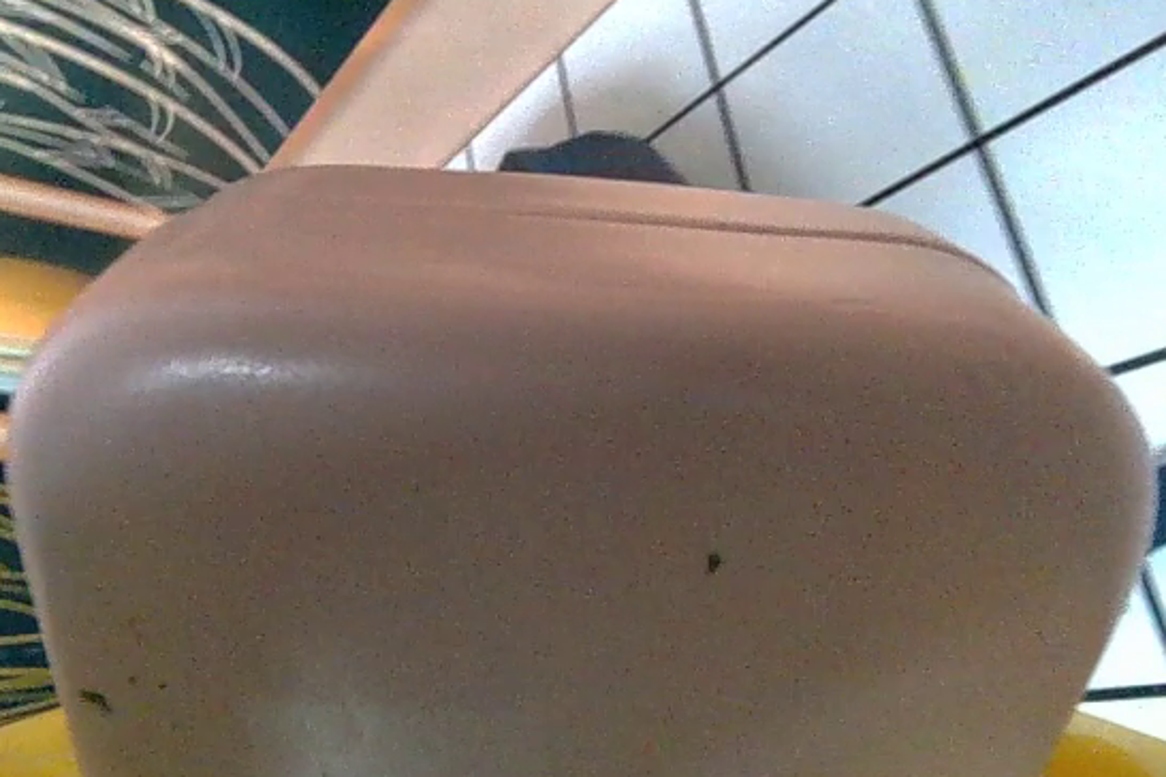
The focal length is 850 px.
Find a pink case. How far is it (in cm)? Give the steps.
Position in the image: (569, 566)
Opposite edges: (20, 536), (1145, 536)
Span in pixels = 1145 - 20 = 1125 px
Real span ≈ 6.8 cm
Distance from the camera = focal length · real span / span in pixels = 850 · 6.8 / 1125 = 5.1 cm
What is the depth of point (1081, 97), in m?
0.294
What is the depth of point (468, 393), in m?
0.045
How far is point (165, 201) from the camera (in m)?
0.625
